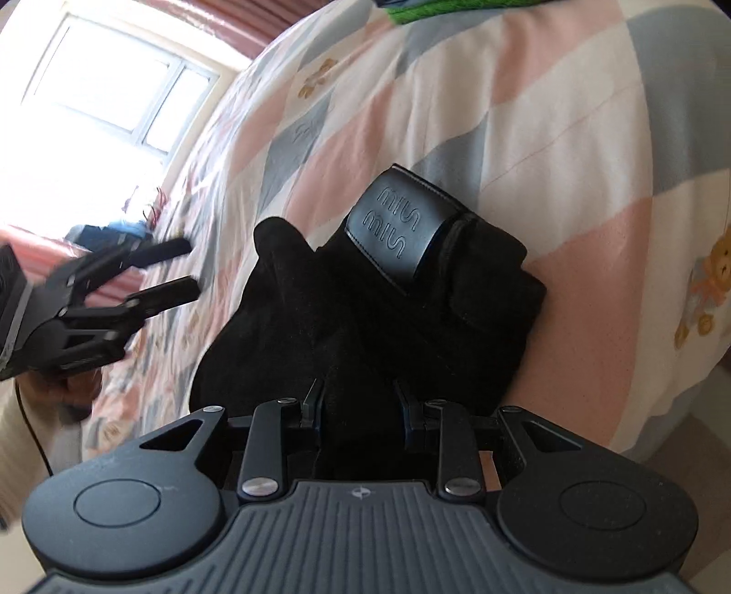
How much more distant from the viewpoint is the spot at <362, 70> than the spot at <612, 510>?
About 31 cm further away.

Which is farther from the spot the photo was taken from, the spot at <590, 248> or the spot at <148, 375>?
The spot at <148, 375> is more distant.

Of the spot at <115, 430> and the spot at <174, 243>, is the latter farther from the camera?
No.

